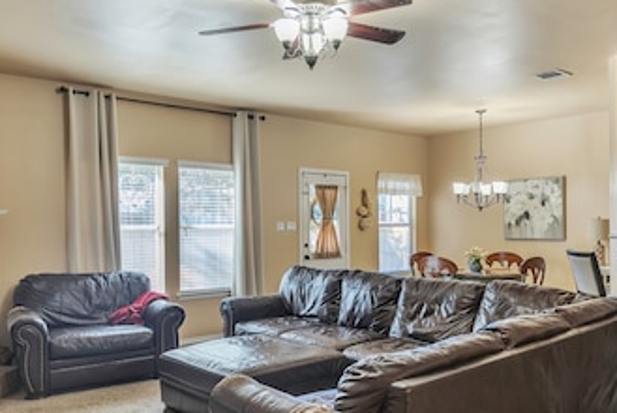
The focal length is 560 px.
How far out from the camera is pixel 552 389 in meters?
2.55

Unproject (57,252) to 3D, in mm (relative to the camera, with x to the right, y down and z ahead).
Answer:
(-2409, 445, 5242)

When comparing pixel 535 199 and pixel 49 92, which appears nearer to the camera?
pixel 49 92

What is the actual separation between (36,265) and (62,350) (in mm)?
1304

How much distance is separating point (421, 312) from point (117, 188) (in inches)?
125

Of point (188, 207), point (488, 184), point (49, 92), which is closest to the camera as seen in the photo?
point (49, 92)

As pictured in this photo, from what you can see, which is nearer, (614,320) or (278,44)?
(614,320)

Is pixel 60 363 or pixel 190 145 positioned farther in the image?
pixel 190 145

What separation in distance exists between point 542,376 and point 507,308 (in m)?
1.33

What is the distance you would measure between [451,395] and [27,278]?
4.16 meters

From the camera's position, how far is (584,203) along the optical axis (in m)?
7.17

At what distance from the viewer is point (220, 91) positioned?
18.7 feet

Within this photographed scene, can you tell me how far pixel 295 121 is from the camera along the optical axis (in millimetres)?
7289

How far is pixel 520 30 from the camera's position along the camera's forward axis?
13.3 feet

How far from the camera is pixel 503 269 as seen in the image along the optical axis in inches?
293

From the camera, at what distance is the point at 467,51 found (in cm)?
454

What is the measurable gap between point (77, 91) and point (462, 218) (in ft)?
18.8

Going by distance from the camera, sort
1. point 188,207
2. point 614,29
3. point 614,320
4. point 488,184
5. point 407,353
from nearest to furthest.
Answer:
point 407,353 < point 614,320 < point 614,29 < point 188,207 < point 488,184

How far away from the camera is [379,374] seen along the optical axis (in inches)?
73.4

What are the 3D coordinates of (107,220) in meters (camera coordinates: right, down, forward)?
(-1.98, 0.14, 5.42)

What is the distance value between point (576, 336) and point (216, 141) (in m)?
4.67

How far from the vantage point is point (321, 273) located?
5.10 meters

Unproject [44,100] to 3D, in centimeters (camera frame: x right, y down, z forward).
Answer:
(-250, -99, 522)
